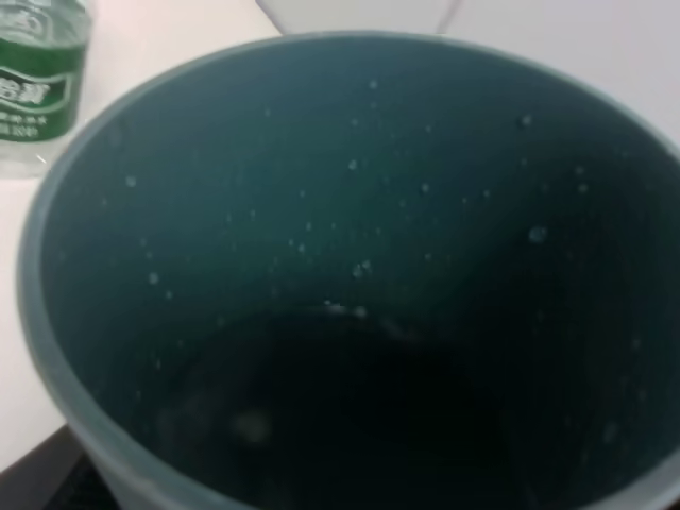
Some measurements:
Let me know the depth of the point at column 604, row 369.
11.0cm
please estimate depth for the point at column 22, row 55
30.6cm
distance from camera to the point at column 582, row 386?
11.7cm
